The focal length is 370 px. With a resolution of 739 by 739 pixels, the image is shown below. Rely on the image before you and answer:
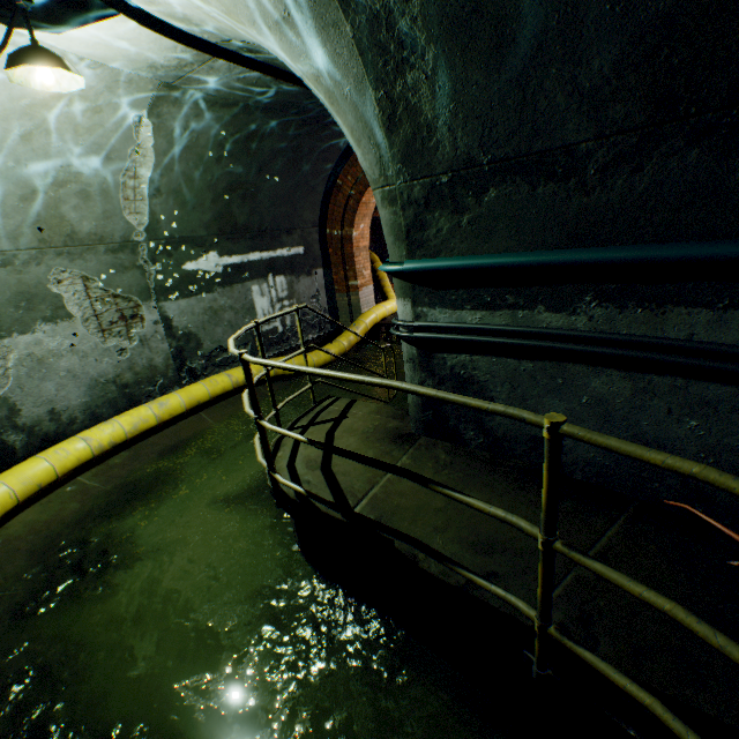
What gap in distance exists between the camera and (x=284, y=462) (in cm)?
349

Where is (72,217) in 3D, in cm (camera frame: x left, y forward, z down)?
(385, 478, -196)

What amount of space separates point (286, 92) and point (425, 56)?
343 centimetres

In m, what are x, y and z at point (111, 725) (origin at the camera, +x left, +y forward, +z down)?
(1.75, 2.51, 2.42)

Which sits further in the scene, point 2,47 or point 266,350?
point 266,350

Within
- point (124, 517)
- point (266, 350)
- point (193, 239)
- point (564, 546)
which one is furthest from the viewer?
point (266, 350)

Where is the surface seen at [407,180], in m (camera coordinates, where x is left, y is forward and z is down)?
(-0.28, 2.71, -1.39)

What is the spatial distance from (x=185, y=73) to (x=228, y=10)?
185 centimetres

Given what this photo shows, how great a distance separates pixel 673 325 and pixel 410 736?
2901mm

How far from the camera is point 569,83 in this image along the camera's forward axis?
1.90 m

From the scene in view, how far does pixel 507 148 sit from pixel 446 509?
2.41 metres

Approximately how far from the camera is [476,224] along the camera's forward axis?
102 inches

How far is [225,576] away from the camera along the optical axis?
355 cm

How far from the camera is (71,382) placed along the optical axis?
505 centimetres

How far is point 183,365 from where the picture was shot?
21.3 ft

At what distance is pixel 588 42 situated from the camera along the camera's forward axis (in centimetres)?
175

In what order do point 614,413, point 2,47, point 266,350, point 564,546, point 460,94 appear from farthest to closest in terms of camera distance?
point 266,350 → point 2,47 → point 614,413 → point 460,94 → point 564,546

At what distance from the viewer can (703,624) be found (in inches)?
42.1

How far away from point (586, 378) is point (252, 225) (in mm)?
6660

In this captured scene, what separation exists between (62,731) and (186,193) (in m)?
6.27

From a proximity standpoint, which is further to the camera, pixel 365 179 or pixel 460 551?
pixel 365 179

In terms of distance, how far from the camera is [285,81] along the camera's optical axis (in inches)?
175

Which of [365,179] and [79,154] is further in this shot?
[365,179]
